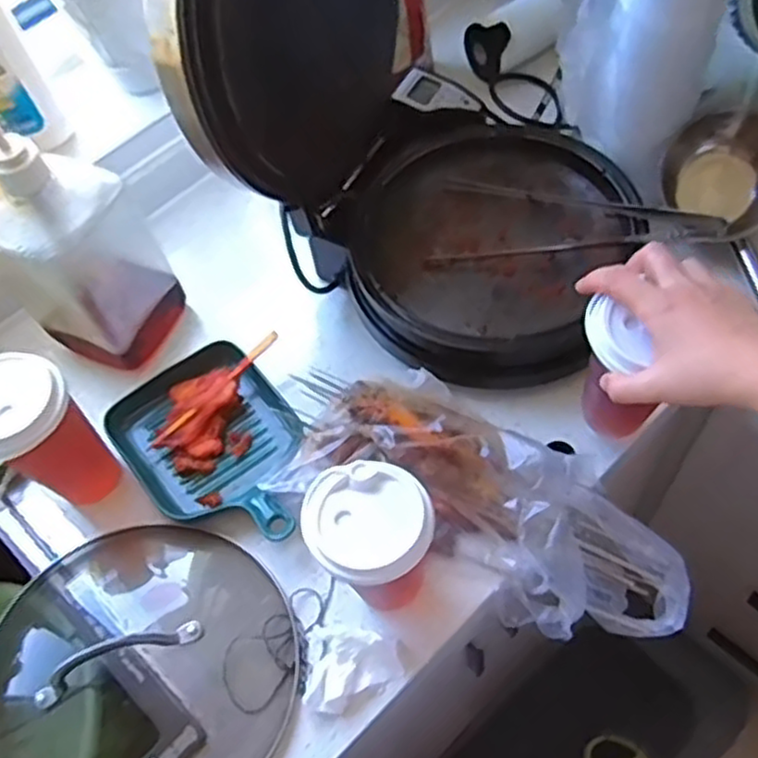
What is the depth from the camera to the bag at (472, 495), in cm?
63.7
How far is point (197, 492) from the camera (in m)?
0.653
